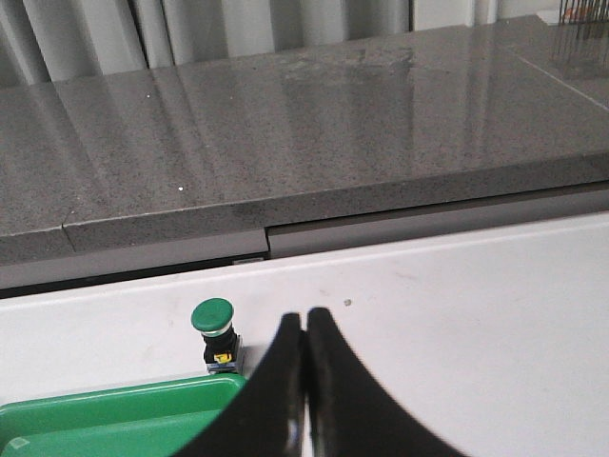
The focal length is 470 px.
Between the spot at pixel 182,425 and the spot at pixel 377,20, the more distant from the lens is the spot at pixel 377,20.
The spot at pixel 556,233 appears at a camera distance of 58.1 cm.
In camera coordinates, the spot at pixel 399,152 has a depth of 59.2 cm.
